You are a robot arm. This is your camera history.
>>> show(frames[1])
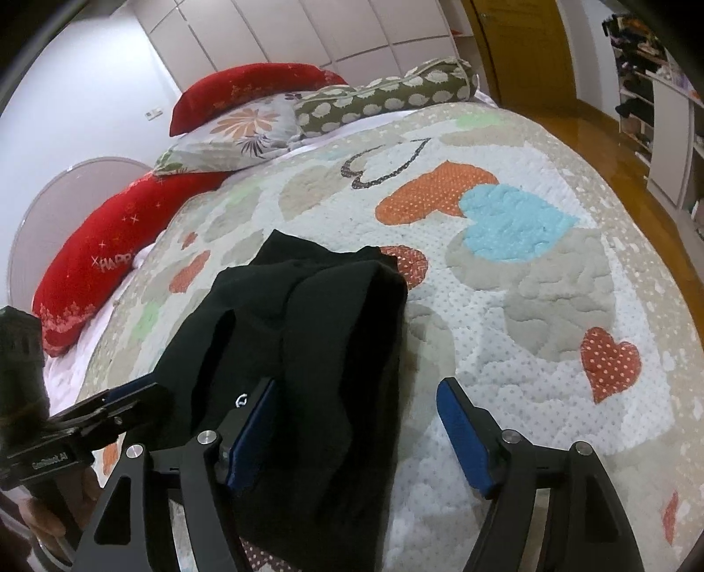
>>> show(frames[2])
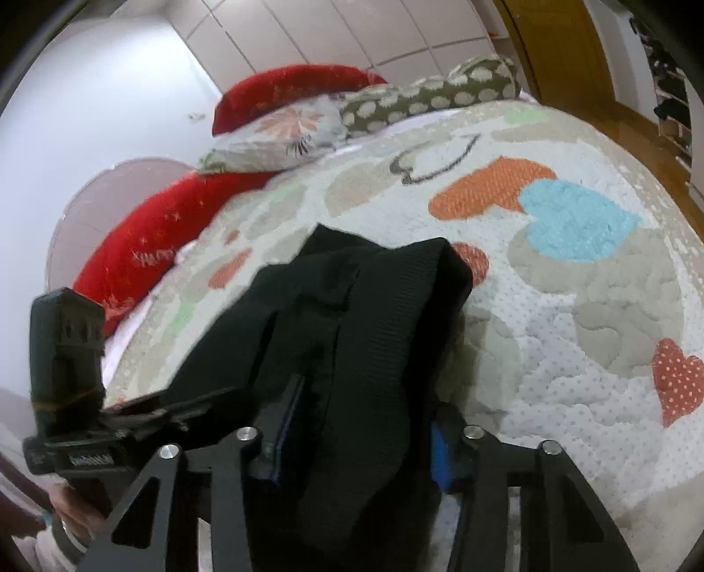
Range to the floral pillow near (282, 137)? The floral pillow near (282, 137) is at a depth of 55 centimetres.
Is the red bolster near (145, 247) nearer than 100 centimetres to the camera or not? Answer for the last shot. yes
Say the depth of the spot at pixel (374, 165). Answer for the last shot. The photo places the spot at pixel (374, 165) at a depth of 34 centimetres.
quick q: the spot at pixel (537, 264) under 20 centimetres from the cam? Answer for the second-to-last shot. yes
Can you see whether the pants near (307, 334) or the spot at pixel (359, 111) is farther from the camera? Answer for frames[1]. Measured from the camera, the farther of the pants near (307, 334) and the spot at pixel (359, 111) is the spot at pixel (359, 111).
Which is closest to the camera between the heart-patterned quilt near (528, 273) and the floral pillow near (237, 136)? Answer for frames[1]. Looking at the heart-patterned quilt near (528, 273) and the floral pillow near (237, 136), what sits nearer the lens is the heart-patterned quilt.
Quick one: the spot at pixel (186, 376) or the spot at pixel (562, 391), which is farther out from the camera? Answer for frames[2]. Of the spot at pixel (562, 391) and the spot at pixel (186, 376), the one with the larger depth is the spot at pixel (186, 376).
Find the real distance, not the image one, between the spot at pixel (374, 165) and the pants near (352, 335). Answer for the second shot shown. The spot at pixel (374, 165) and the pants near (352, 335) sit about 31 centimetres from each other.
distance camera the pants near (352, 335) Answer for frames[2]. In camera coordinates, the pants near (352, 335) have a depth of 11 centimetres.
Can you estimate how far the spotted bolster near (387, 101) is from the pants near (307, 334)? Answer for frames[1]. A string stretched from the pants near (307, 334) to the spotted bolster near (387, 101) would measure 55 centimetres.
